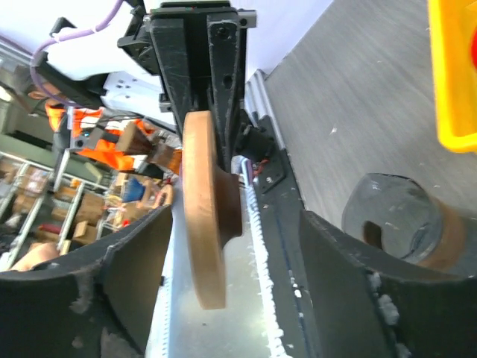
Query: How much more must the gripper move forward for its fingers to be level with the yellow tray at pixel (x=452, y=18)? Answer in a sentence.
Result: I'd say 282 millimeters.
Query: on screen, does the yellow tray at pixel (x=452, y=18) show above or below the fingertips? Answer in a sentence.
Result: In the picture, the yellow tray at pixel (x=452, y=18) is above the fingertips.
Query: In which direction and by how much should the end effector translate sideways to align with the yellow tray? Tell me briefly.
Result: 252 millimeters to the right, more or less.
